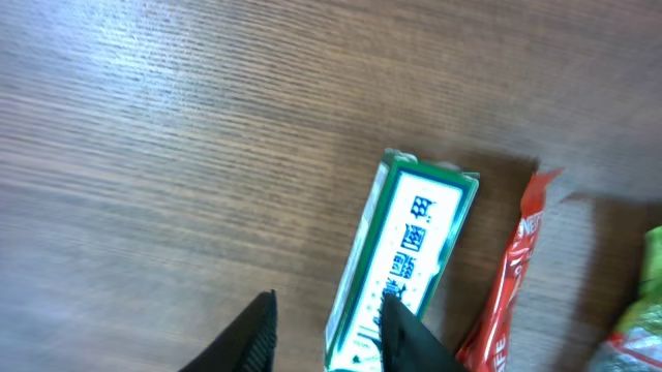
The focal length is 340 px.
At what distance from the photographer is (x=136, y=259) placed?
15.5cm

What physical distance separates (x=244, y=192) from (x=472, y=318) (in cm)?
12.4

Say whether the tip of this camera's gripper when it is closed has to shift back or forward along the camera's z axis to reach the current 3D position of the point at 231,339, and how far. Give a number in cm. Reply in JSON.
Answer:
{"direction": "back", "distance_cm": 2.9}

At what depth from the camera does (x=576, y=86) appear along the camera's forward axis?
0.139 metres

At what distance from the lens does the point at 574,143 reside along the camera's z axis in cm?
14.4

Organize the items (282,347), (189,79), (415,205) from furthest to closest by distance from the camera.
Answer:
(282,347) → (189,79) → (415,205)

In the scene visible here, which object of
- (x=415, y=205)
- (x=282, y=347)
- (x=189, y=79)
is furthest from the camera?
(x=282, y=347)

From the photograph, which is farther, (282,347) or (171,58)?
(282,347)

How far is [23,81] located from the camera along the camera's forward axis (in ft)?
0.458

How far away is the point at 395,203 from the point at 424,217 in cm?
1.2

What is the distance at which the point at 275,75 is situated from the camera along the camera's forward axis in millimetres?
139

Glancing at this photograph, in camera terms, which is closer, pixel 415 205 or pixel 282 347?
pixel 415 205

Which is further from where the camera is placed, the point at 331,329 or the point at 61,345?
the point at 61,345

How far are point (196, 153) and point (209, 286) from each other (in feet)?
0.207

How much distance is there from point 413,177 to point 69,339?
182 mm

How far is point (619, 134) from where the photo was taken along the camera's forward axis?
14.3 centimetres

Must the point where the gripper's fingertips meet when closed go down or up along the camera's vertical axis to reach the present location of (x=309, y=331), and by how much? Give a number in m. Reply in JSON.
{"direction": "down", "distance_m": 0.036}

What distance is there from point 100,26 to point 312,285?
0.143m

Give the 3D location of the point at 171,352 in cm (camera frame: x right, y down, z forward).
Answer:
(-7.8, 8.4, 16.5)

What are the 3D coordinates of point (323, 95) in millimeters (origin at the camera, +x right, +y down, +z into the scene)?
(-2, -37, 140)

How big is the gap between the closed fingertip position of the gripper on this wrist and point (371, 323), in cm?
4.1

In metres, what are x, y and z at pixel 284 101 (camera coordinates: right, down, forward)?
(-0.018, -0.035, 0.141)

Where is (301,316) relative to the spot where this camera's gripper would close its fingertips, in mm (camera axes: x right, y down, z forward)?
(-12, 28, 66)

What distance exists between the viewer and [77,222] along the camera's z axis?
152 millimetres

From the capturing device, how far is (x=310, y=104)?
141 millimetres

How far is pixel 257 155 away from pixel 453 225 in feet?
0.277

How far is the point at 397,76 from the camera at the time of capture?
13.9 cm
